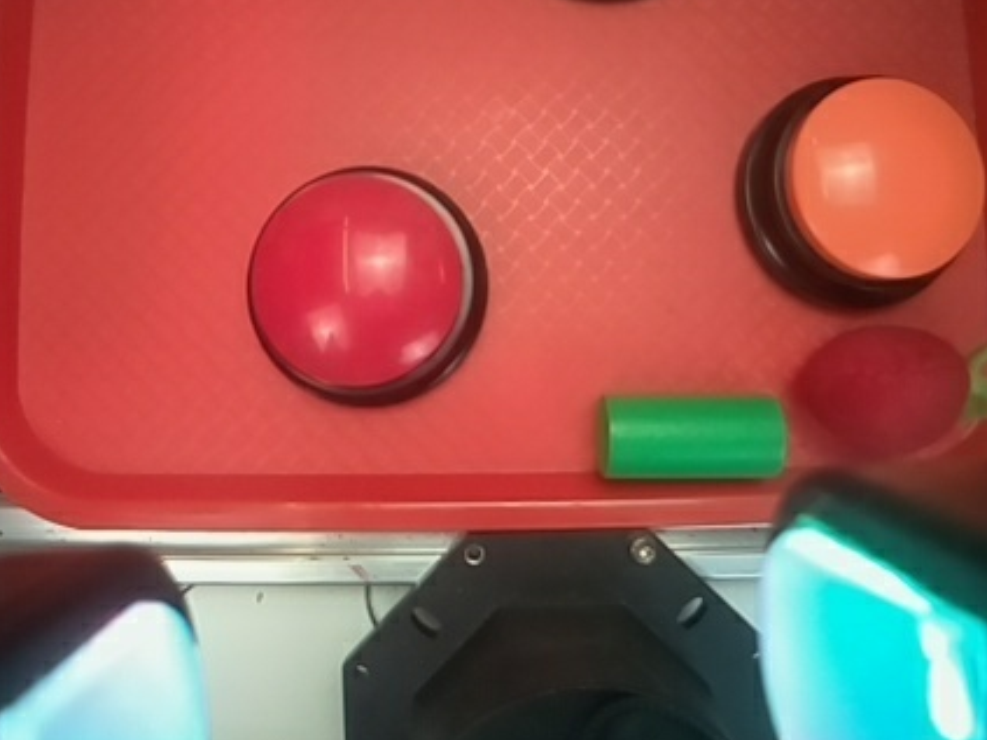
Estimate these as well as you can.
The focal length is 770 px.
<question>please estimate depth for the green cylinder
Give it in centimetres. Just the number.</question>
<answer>26.0</answer>
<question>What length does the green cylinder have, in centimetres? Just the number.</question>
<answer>6.4</answer>
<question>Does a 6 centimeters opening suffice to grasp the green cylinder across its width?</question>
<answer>Yes.</answer>
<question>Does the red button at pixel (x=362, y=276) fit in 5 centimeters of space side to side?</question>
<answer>No.</answer>
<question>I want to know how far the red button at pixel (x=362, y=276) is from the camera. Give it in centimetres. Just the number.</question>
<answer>25.6</answer>
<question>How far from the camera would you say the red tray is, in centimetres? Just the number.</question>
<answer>29.2</answer>
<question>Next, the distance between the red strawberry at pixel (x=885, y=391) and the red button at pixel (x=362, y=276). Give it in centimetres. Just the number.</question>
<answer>18.0</answer>
